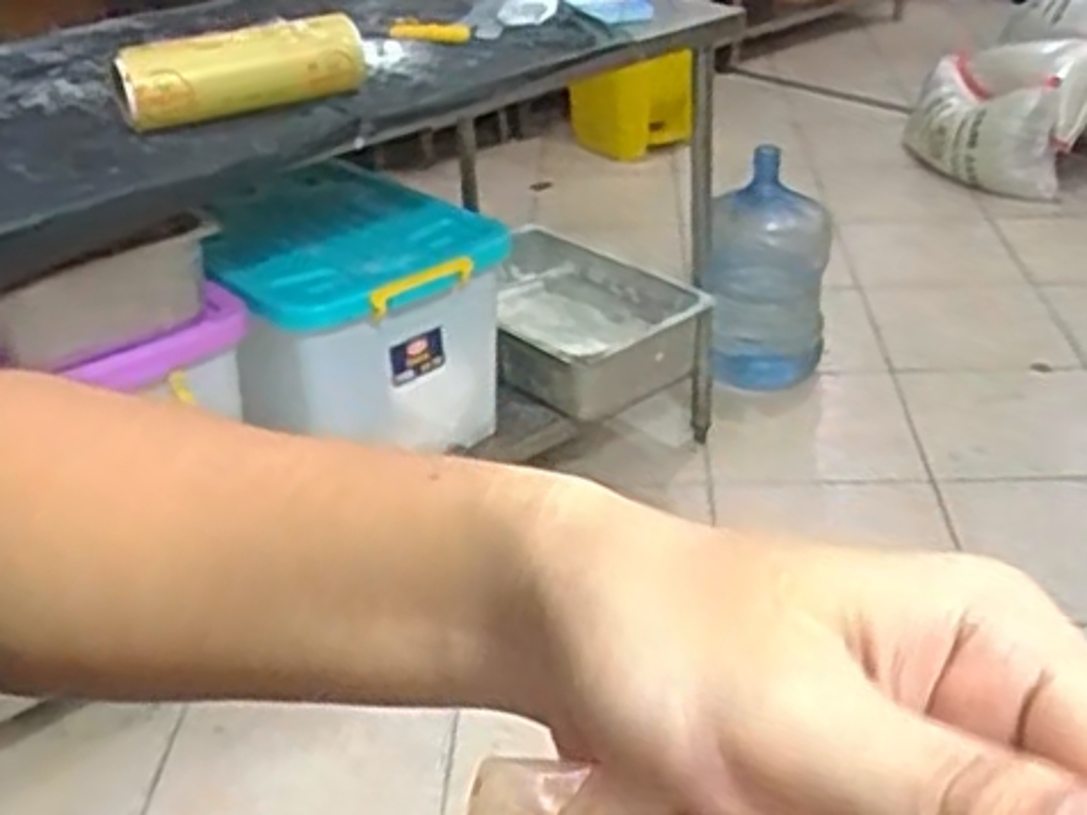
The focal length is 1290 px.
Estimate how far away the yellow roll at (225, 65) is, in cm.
169.3
